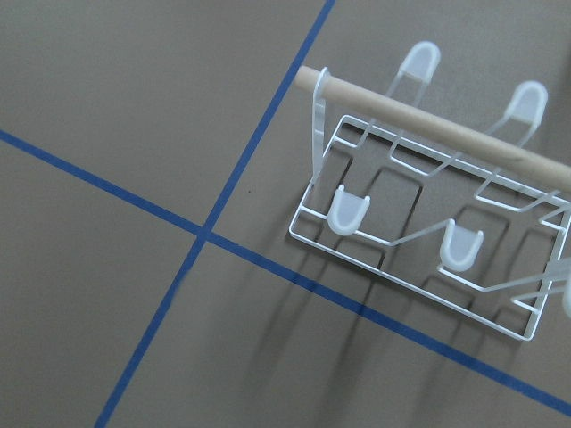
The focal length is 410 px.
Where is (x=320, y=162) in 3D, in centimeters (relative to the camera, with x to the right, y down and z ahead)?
(3.2, -4.7, 39.1)

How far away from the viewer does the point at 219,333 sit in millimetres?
377

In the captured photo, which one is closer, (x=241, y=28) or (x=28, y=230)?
(x=28, y=230)

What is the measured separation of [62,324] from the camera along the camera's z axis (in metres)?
0.39

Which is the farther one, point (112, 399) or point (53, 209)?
point (53, 209)

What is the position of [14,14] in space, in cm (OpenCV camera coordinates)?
(-32.0, -23.4, 48.3)

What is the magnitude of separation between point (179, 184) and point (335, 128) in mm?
165

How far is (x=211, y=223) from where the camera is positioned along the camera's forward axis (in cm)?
40.4

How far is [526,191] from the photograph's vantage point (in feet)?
1.26

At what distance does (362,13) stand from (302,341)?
0.35 metres

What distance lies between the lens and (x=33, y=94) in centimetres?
45.4

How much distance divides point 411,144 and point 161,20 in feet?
1.02

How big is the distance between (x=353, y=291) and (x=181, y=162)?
0.700 ft

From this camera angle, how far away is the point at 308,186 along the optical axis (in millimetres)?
393

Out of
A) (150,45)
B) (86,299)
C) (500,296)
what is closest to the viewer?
(500,296)

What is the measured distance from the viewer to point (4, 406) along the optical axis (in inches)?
14.76

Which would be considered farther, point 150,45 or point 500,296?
point 150,45

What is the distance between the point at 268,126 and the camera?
42.5 cm

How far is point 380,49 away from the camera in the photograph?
43.7 centimetres

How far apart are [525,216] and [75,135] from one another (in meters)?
0.46

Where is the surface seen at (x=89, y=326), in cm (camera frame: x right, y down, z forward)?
(-18.5, 10.7, 38.7)

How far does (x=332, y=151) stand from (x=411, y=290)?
15.2 cm

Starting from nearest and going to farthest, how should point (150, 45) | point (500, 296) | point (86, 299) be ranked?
point (500, 296) < point (86, 299) < point (150, 45)
